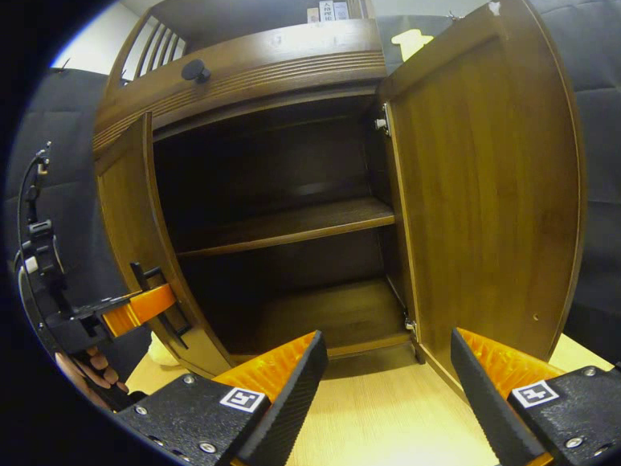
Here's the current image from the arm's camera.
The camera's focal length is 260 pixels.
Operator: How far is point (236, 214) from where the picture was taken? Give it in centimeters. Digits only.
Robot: 66.0
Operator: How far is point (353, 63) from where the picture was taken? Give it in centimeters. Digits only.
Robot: 25.0
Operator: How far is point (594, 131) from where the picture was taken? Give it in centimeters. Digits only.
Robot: 31.4
